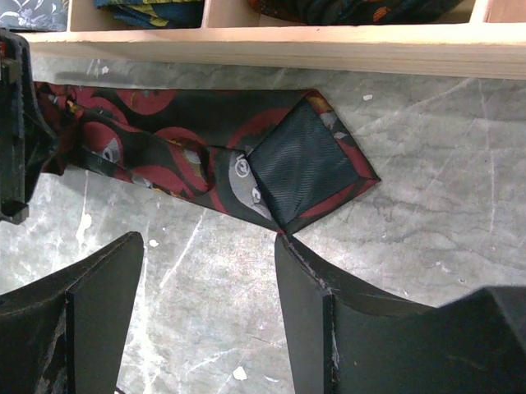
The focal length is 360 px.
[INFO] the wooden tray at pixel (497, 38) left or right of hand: right
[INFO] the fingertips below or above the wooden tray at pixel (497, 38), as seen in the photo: below
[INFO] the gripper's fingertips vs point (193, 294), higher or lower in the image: higher
